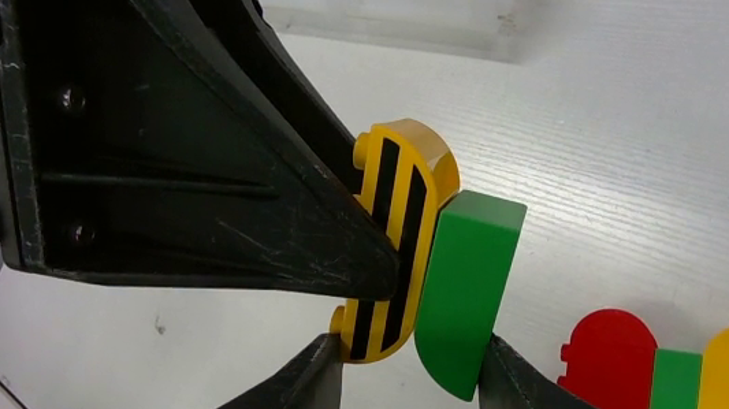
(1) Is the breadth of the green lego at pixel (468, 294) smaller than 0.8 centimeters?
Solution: no
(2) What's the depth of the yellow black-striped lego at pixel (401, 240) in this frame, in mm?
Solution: about 130 millimeters
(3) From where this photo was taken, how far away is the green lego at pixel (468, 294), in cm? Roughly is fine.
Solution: about 13 centimeters
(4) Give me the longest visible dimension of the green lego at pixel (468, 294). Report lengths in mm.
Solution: about 49 millimeters
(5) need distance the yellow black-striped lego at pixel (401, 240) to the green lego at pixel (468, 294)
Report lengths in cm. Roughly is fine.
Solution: about 2 centimeters
